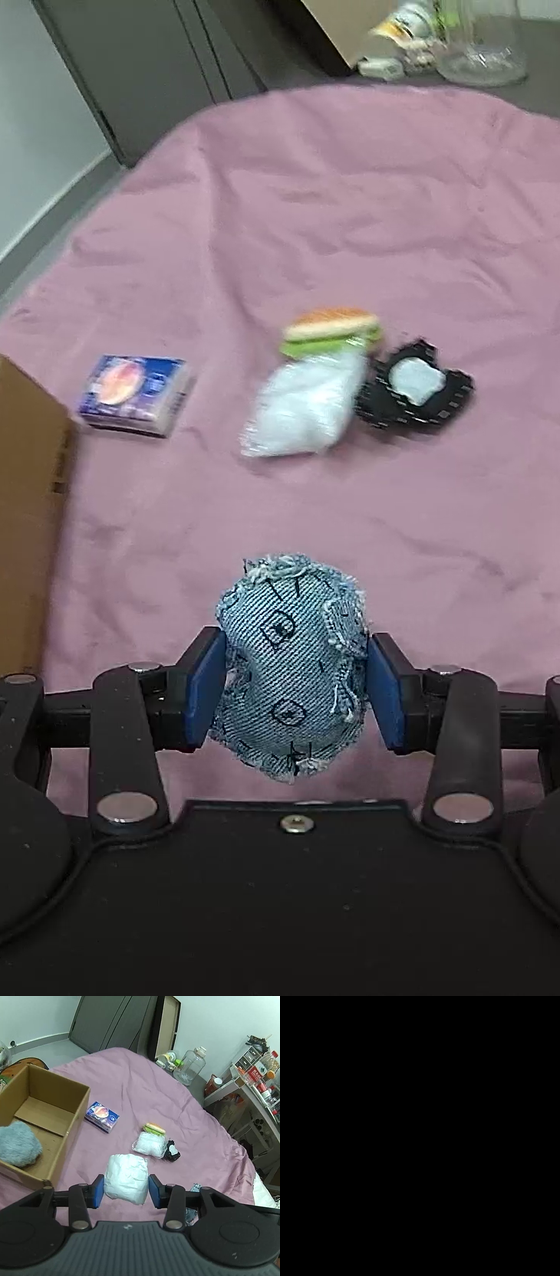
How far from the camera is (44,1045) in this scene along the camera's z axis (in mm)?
1125

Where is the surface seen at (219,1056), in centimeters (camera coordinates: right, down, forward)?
(55.9, -54.4, 91.0)

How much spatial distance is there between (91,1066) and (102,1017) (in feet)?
3.395

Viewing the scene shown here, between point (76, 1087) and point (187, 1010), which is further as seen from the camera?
point (187, 1010)

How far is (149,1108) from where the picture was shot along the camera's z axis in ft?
1.601

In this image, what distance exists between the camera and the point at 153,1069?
63.1 cm

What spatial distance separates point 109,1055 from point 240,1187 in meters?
0.708

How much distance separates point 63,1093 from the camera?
0.302 meters

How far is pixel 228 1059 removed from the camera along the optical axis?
883mm

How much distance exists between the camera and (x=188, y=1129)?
0.528 meters

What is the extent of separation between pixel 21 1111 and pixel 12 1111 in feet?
0.088

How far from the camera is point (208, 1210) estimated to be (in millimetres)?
69

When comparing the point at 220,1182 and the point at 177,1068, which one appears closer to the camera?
the point at 220,1182

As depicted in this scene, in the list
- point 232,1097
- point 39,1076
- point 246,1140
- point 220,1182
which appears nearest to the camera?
point 39,1076

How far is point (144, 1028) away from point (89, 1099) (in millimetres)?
545

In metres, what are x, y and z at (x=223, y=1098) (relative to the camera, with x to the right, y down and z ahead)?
(0.484, -0.214, 0.826)

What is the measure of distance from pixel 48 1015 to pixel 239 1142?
1.901 metres

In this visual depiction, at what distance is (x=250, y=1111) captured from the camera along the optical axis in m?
0.896

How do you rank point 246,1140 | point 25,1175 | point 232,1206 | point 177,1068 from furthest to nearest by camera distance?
point 246,1140 → point 177,1068 → point 25,1175 → point 232,1206

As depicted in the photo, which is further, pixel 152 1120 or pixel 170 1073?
pixel 170 1073

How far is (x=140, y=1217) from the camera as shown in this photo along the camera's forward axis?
28.6 centimetres

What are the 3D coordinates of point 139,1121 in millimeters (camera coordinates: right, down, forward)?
(-1, -41, 439)

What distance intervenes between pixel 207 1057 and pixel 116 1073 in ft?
2.603
